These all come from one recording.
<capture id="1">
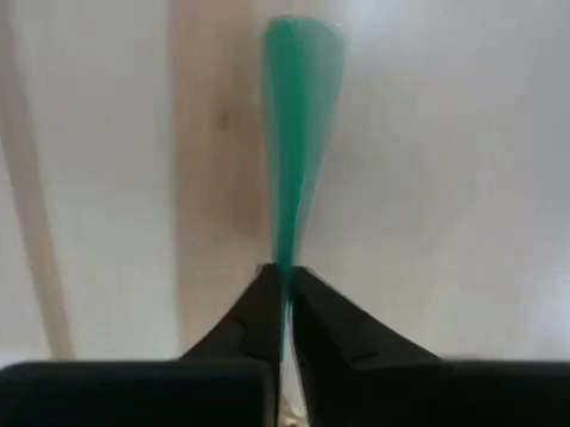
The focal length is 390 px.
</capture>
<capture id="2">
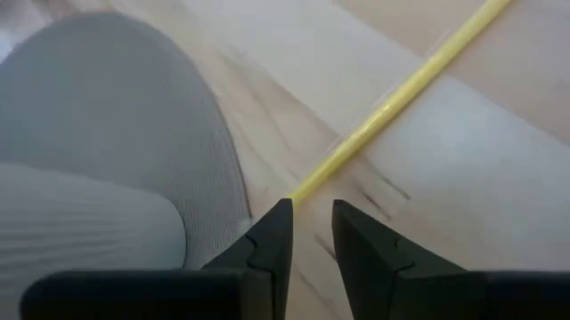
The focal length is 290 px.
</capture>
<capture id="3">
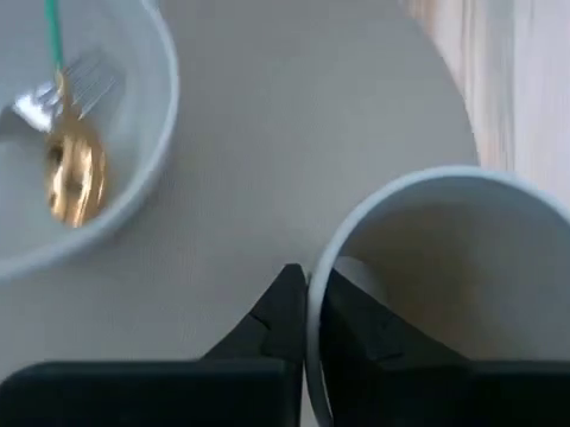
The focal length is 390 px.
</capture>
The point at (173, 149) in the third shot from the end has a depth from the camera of 10 cm.
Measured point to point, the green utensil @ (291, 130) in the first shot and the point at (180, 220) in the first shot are 4 cm apart.
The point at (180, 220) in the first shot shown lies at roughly 11 cm from the camera.
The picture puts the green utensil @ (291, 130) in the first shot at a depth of 10 cm.
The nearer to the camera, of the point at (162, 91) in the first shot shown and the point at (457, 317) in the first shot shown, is the point at (162, 91) in the first shot shown.
